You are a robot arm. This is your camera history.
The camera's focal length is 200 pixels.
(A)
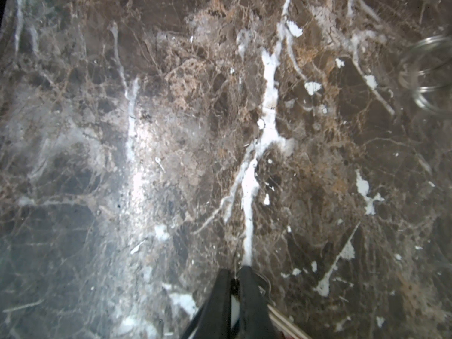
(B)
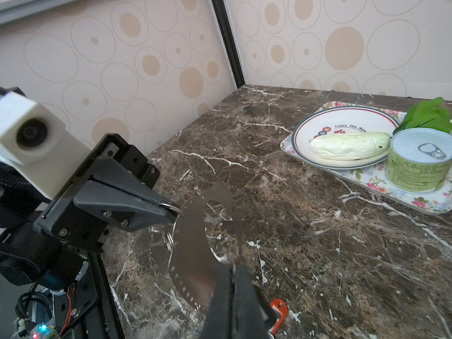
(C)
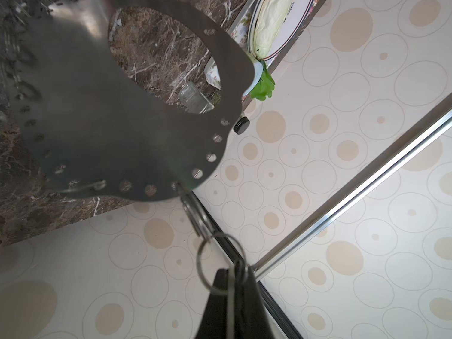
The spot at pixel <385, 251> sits 576 mm from the camera.
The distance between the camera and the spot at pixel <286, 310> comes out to 757 mm.
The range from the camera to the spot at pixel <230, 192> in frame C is 806 mm.
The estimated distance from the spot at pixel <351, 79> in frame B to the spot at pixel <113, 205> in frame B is 662 mm.
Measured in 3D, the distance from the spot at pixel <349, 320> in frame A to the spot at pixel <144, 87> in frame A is 167 mm.
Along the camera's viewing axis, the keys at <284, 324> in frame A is 106 mm out.
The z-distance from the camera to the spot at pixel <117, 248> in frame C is 575 mm.
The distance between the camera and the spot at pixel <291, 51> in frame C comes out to 623 mm.
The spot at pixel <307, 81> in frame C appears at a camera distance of 617 mm.
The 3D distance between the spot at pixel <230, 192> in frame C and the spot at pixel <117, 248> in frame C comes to 410 mm.
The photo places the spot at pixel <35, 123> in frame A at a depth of 118 mm.
